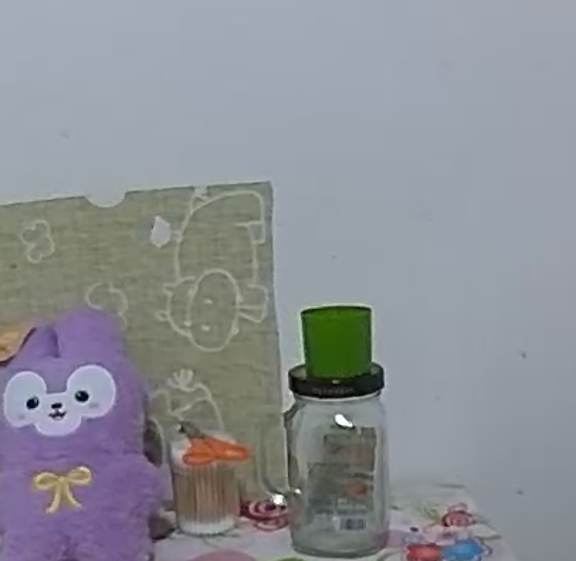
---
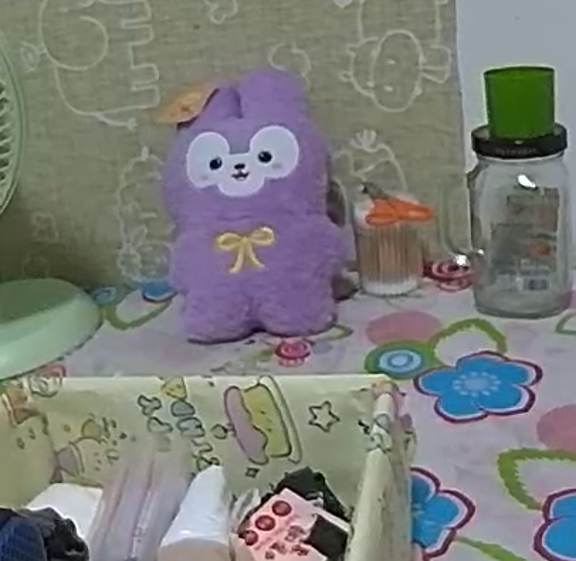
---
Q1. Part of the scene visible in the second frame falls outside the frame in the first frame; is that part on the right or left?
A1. left

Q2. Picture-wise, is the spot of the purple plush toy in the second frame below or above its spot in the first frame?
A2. above

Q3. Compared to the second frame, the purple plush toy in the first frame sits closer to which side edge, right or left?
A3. left

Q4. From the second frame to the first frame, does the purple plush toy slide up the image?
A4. no

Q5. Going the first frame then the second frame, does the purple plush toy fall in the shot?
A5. no

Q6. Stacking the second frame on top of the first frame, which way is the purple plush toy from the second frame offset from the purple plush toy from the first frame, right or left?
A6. right

